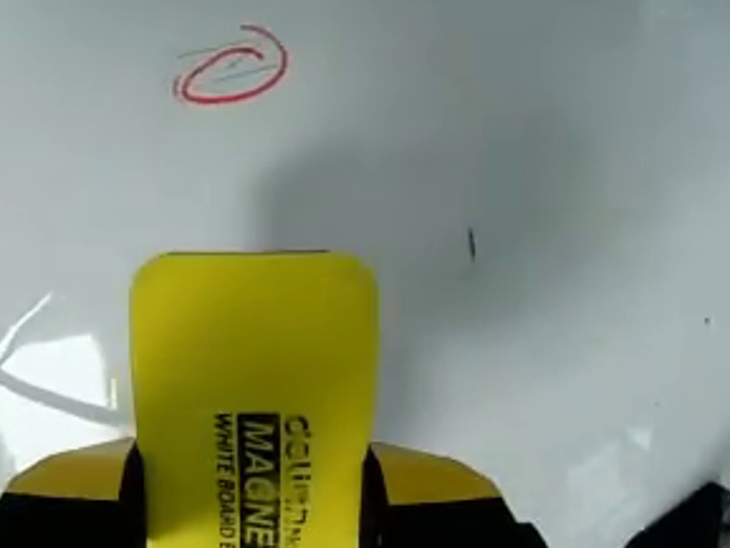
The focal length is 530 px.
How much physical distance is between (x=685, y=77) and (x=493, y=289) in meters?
0.148

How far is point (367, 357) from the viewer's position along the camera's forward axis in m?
0.095

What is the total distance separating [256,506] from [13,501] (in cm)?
4.3

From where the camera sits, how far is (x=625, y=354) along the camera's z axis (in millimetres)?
213

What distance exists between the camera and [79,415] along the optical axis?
0.553 feet

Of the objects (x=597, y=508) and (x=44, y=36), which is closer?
(x=44, y=36)

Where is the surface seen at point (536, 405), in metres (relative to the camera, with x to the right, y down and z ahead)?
(0.071, 0.053, 0.205)

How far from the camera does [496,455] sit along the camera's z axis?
0.203 m

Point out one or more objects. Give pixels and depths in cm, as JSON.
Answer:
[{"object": "eraser", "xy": [253, 387], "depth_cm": 9.0}]

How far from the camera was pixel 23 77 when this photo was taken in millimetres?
154

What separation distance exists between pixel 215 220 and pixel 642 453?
8.61 inches

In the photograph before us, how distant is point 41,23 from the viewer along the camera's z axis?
0.505 feet

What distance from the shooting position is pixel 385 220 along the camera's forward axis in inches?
7.32

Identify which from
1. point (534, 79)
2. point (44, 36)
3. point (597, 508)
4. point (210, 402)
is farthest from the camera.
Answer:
point (597, 508)

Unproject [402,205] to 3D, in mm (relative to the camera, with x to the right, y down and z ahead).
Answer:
(14, -24, 187)

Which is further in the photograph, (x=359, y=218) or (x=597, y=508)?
(x=597, y=508)

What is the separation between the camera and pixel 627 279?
210 millimetres

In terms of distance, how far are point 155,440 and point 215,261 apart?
0.034 metres
